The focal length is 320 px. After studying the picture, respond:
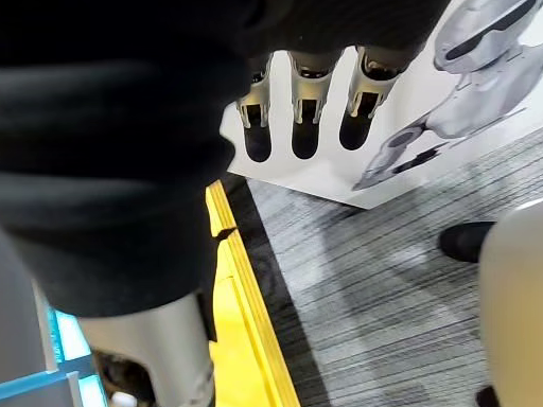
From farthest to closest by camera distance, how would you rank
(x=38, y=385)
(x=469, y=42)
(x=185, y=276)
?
(x=38, y=385), (x=469, y=42), (x=185, y=276)

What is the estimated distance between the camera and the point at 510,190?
474mm

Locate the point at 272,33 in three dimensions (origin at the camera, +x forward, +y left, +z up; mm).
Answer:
(62, 0, 33)

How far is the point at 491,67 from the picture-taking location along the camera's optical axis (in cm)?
23.8

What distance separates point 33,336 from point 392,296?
95.3 centimetres

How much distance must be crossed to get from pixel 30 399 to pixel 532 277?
110.7 centimetres

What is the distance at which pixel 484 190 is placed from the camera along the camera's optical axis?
0.494 metres

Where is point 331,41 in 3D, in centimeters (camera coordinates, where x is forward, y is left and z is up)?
(6.9, -1.3, 3.5)

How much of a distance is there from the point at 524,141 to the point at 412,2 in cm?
54.6

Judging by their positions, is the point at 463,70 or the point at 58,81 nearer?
the point at 58,81

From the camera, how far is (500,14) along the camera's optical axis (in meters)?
0.183

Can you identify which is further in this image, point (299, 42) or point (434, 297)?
point (434, 297)

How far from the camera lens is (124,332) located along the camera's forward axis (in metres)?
0.063

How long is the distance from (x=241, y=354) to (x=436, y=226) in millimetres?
381

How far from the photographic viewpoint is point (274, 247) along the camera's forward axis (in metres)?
0.709

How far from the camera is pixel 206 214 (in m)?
0.065

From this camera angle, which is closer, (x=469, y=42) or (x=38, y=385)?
(x=469, y=42)

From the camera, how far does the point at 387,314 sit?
56.1 centimetres

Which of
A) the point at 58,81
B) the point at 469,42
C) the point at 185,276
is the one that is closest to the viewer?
the point at 58,81

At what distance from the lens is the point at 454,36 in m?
0.189

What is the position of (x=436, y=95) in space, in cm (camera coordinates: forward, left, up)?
(25.2, -13.4, 8.8)

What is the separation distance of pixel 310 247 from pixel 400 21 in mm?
608

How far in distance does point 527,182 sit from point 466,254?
141mm
